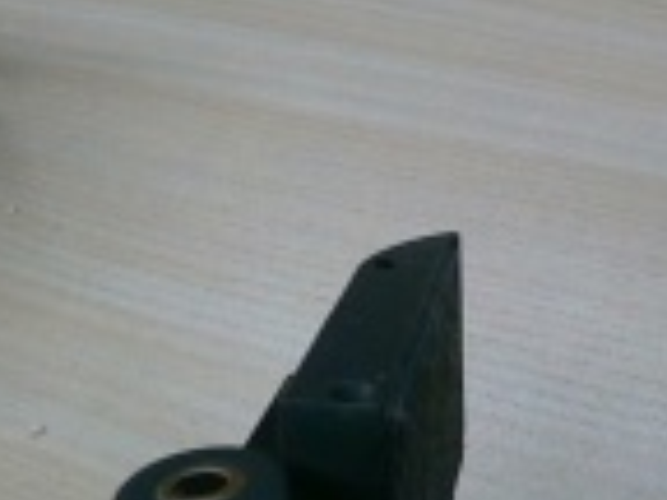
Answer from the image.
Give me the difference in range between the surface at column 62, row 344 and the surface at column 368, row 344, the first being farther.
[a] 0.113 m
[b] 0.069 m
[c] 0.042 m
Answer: a
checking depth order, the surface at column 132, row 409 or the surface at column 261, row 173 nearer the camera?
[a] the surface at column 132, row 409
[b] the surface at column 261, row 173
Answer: a
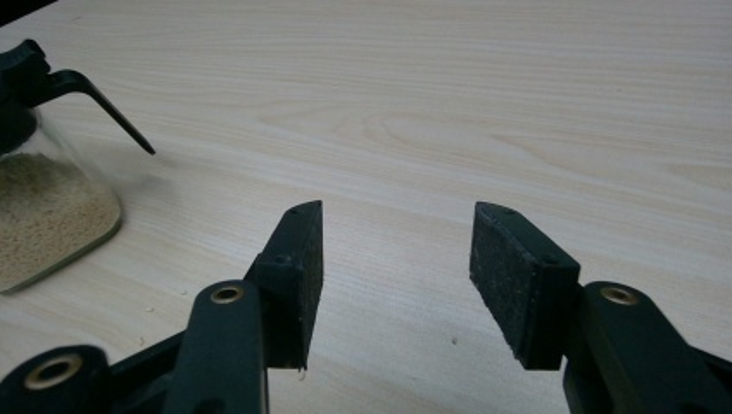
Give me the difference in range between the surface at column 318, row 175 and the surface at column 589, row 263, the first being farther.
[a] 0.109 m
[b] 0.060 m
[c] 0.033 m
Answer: b
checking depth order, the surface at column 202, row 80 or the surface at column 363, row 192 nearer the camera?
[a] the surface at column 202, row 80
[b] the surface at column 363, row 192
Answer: b
